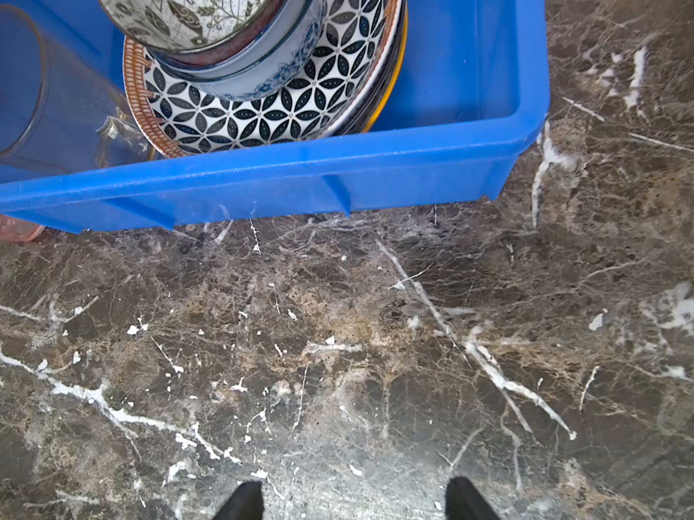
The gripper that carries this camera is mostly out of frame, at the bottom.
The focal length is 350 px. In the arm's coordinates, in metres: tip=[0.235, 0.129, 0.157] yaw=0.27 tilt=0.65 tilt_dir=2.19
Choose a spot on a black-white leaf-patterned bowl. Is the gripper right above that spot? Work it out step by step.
Black-white leaf-patterned bowl: at (188, 121)
Spot straight below the gripper: (407, 411)
Error right in the image ≈ -0.151 m
Error up in the image ≈ 0.195 m
Image right, in the arm's axes = (cos(yaw), sin(yaw)) = (cos(0.27), sin(0.27)) = (0.964, 0.267)
Image up, in the arm's axes = (-sin(yaw), cos(yaw)) = (-0.267, 0.964)
Move = error right × image right + error up × image up = -0.151 × (0.964, 0.267) + 0.195 × (-0.267, 0.964) = (-0.198, 0.148) m
Goal = tip + move = (0.235, 0.129) + (-0.198, 0.148) = (0.037, 0.277) m
Distance to move = √((-0.198)² + 0.148²) = 0.247 m
Lined up (within 0.02 m)? 0.247 ≥ 0.02, so no
